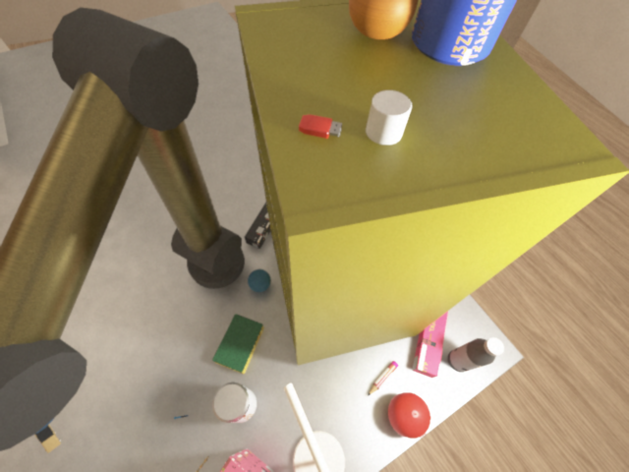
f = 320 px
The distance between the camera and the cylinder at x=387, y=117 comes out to twenty-five centimetres.
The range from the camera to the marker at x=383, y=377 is seventy-one centimetres.
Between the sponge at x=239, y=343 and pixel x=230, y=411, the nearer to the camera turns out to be pixel x=230, y=411.
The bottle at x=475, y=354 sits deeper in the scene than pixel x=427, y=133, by thirty-five centimetres.
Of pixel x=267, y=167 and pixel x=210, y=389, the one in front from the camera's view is pixel x=267, y=167.
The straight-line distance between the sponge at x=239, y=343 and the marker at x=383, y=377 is thirty-three centimetres.
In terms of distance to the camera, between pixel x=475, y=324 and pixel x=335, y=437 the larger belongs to pixel x=475, y=324.
